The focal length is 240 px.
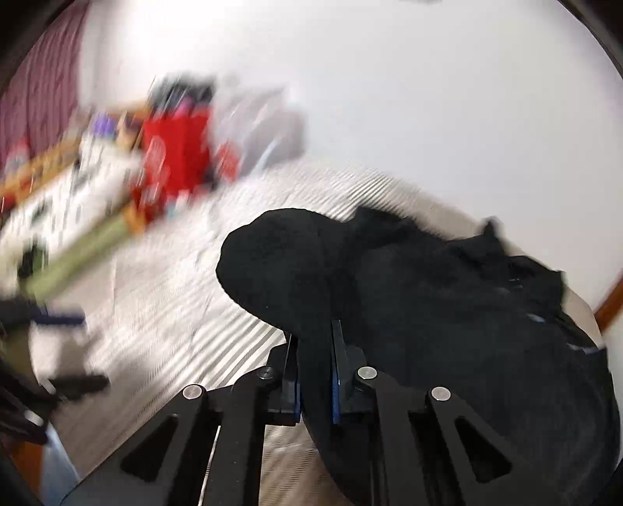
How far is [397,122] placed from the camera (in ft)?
1.387

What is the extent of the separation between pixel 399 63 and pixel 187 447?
0.571m

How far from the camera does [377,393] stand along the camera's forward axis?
6.7cm

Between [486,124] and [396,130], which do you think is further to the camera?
[396,130]

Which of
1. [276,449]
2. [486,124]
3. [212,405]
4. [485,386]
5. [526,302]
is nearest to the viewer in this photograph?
[212,405]

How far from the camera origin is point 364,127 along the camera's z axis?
1.524 ft

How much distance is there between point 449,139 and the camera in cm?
38.5

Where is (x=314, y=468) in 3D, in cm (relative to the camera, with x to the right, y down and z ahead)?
(-0.3, 13.6, 11.8)

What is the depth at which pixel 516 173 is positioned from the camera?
1.105 ft

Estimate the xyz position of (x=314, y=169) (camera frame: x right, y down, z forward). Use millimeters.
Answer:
(-10, -186, 449)

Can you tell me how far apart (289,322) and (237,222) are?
0.704 feet

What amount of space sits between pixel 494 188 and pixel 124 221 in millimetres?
965

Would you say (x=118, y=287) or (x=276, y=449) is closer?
(x=276, y=449)

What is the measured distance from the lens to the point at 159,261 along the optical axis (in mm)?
222

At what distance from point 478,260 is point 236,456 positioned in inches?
13.01

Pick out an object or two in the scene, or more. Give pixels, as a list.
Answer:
- black garment (447, 311)

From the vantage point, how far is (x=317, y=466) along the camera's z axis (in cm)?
12.0

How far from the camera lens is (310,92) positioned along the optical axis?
1.524 ft
